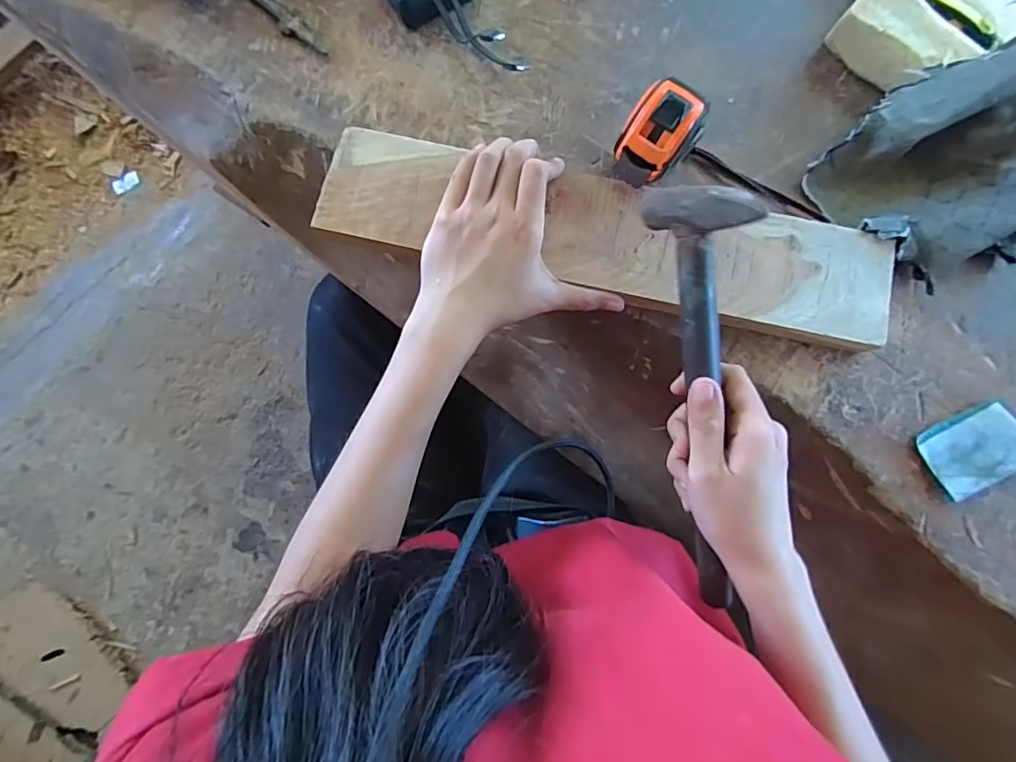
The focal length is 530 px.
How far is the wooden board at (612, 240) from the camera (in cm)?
37.3
